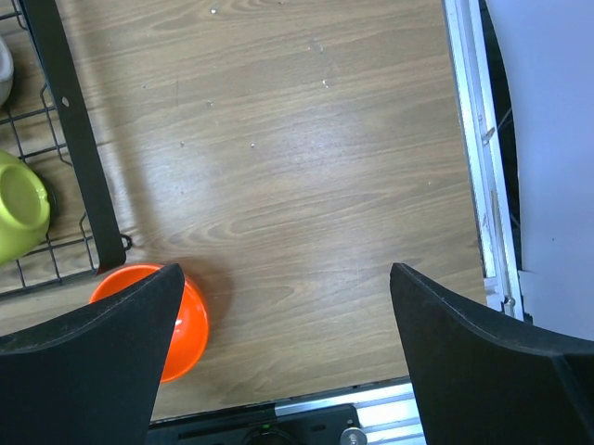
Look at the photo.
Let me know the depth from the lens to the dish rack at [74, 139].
roughly 31.1 centimetres

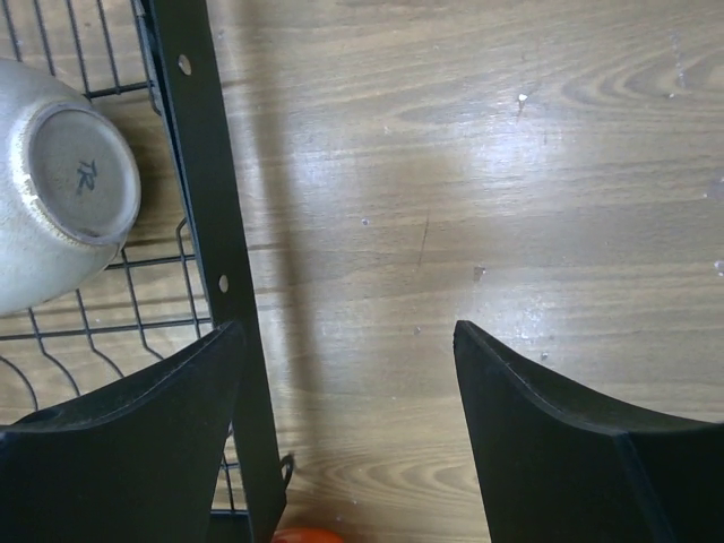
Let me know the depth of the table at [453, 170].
roughly 23.0 centimetres

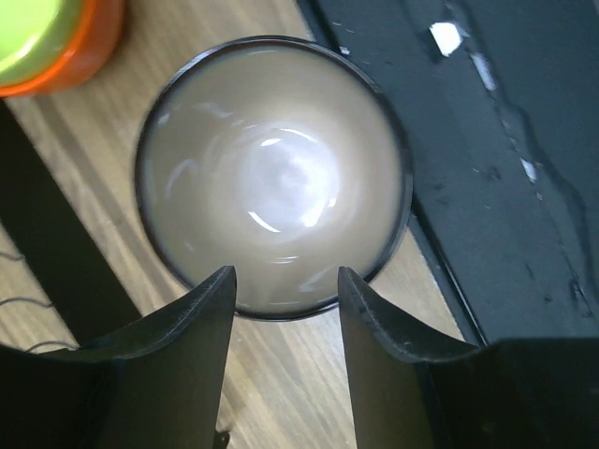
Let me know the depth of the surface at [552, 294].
roughly 21.4 centimetres

